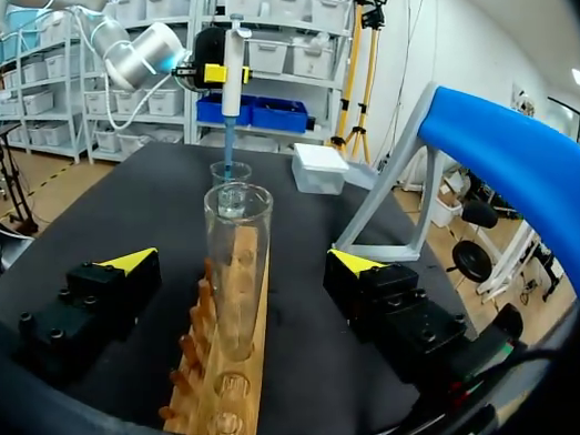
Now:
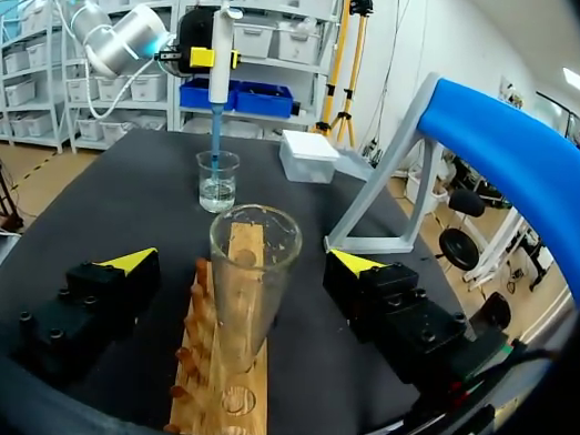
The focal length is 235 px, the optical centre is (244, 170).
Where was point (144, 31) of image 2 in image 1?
[161, 48]
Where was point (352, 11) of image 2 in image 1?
[364, 25]
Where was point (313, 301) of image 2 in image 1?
[317, 305]
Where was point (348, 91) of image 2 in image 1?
[363, 105]
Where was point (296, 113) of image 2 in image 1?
[311, 128]
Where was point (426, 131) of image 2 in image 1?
[426, 138]
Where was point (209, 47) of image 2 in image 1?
[221, 63]
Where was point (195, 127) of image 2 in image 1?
[212, 141]
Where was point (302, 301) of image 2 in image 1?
[306, 304]
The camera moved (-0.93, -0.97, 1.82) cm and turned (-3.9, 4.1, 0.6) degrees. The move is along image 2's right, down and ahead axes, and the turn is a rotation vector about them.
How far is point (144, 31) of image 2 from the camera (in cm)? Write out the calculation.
In image 1: (161, 48)
Lens distortion: too large to triangulate
Depth ≈ 38.7 cm
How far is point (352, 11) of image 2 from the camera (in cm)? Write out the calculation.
In image 1: (364, 25)
Lens distortion: too large to triangulate
Depth ≈ 148.4 cm
